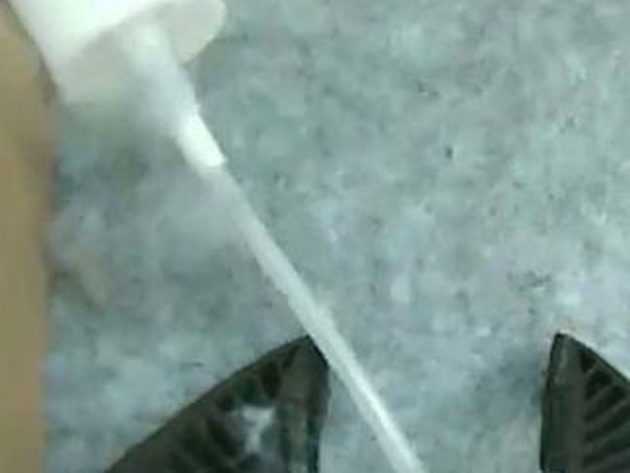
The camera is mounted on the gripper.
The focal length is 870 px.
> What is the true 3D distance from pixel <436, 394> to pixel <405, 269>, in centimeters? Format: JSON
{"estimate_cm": 1.8}
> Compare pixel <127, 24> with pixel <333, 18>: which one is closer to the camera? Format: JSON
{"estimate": "pixel <127, 24>"}
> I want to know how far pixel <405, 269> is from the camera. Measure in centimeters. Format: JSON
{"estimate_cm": 12.7}
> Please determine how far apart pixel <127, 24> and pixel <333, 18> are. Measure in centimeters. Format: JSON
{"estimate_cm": 3.3}
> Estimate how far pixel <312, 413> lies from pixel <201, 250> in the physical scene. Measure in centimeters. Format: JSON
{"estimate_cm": 2.9}
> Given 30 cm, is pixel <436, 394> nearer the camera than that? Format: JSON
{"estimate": true}
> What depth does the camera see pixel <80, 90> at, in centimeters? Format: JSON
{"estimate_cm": 11.9}
